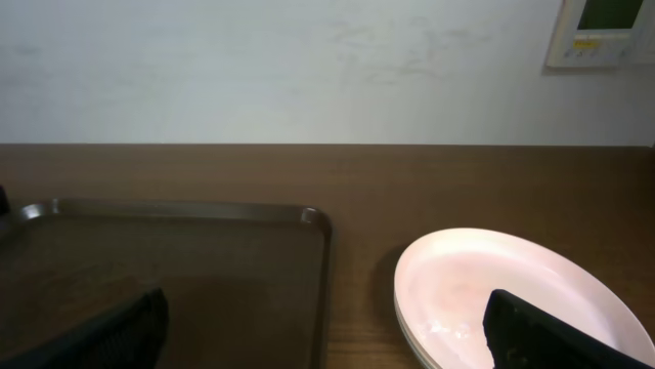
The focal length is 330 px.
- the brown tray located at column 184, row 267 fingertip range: 29.3cm
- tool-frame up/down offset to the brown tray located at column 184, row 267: down: 15.1cm
